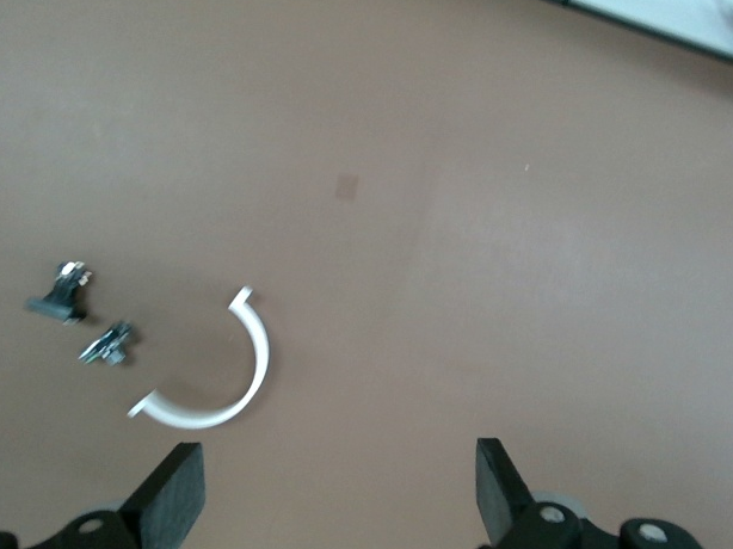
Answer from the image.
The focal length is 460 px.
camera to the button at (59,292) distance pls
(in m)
0.522
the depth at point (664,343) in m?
0.555
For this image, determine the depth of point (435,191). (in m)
0.540
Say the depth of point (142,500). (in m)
0.115
